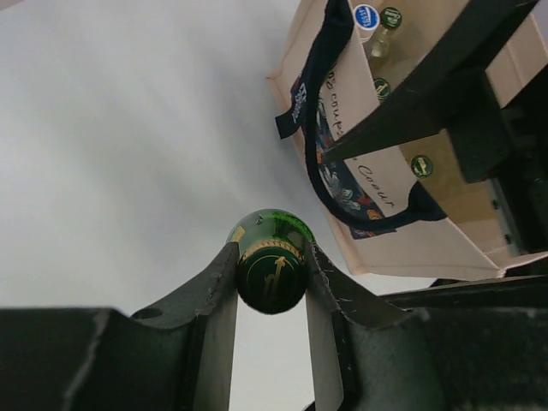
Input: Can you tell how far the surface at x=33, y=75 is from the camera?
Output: 45.5 cm
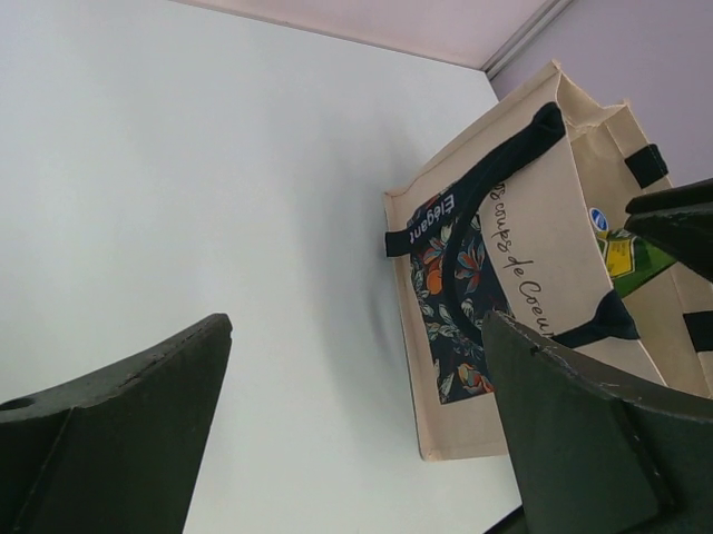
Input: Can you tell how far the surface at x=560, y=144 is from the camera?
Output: 35.4 cm
